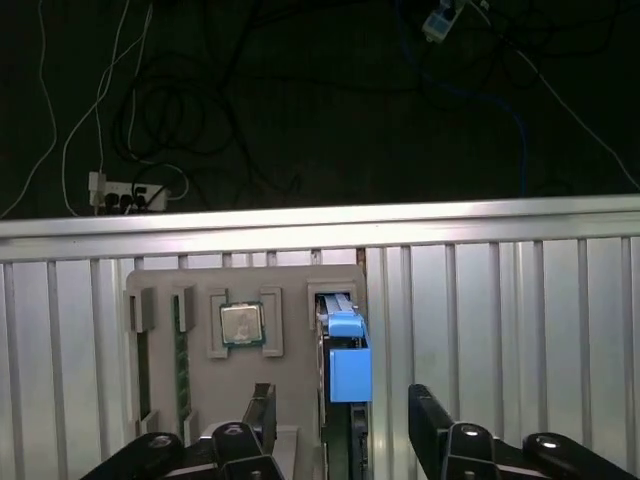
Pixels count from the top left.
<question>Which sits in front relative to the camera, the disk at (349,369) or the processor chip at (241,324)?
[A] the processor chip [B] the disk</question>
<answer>B</answer>
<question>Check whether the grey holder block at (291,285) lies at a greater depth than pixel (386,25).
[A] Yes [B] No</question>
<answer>B</answer>
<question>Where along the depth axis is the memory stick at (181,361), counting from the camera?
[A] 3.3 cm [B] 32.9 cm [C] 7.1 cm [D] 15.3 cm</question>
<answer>B</answer>
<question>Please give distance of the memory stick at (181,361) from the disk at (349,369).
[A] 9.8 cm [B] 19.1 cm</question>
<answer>B</answer>
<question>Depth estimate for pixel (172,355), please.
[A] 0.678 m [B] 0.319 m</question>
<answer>B</answer>
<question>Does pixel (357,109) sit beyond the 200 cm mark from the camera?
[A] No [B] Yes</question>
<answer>A</answer>
